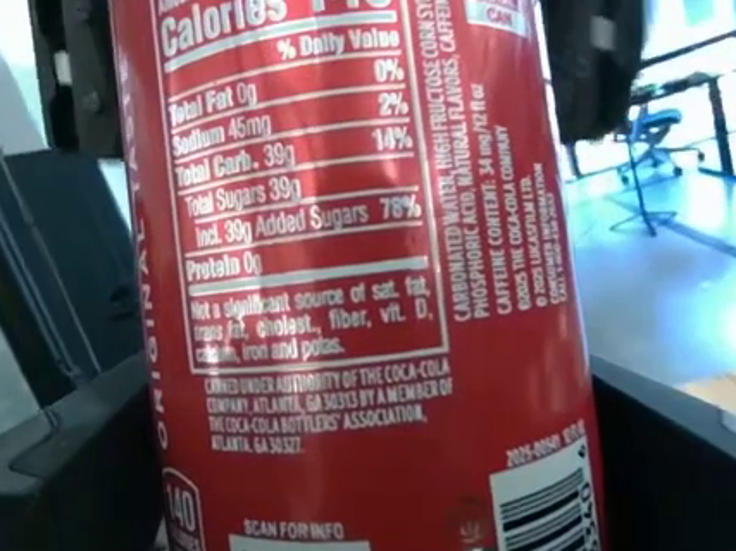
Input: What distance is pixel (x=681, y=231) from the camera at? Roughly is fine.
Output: 3.7 metres
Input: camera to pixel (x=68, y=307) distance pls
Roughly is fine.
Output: 3.1 metres
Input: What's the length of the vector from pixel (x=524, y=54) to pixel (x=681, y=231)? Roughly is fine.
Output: 4.2 metres
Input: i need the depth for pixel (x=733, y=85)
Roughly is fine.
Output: 4.2 metres
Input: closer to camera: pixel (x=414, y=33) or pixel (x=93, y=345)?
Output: pixel (x=414, y=33)
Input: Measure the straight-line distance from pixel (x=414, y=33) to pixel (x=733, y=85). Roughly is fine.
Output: 5.1 metres
